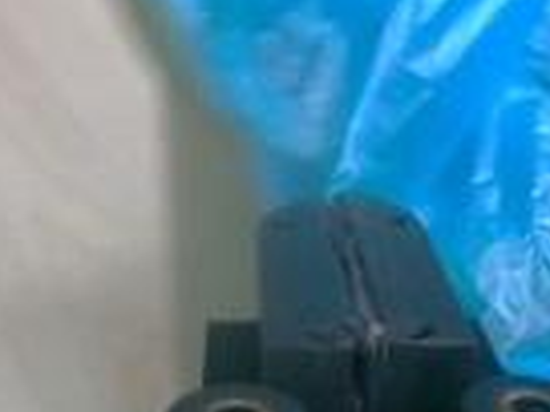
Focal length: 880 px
The camera's distance to pixel [171, 309] comes out to 34.2 centimetres.
From where the picture was taken, pixel [46, 341] is about 32.7 centimetres away.
Measured from the camera, pixel [171, 296] is 34.4 centimetres away.
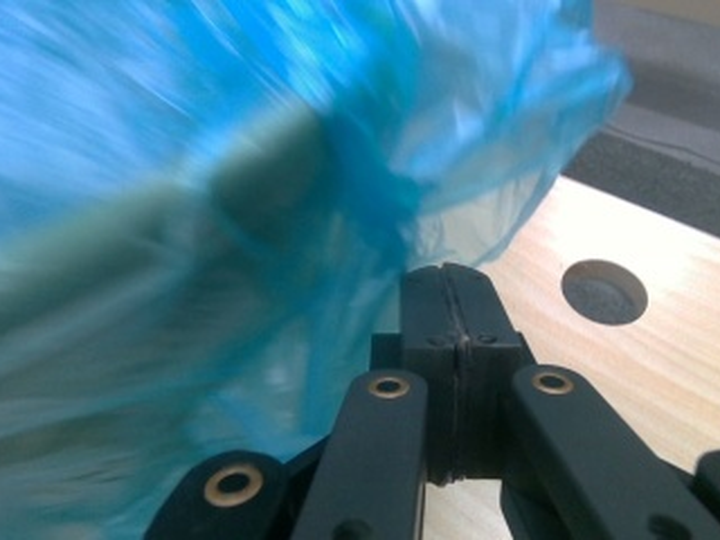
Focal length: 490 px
The camera's distance to the table at pixel [604, 291] comes out to 29.0 centimetres.
From where the picture was taken, pixel [520, 241] is about 31.5 centimetres away.
Measured from the camera, pixel [590, 262] is 30.0 centimetres away.
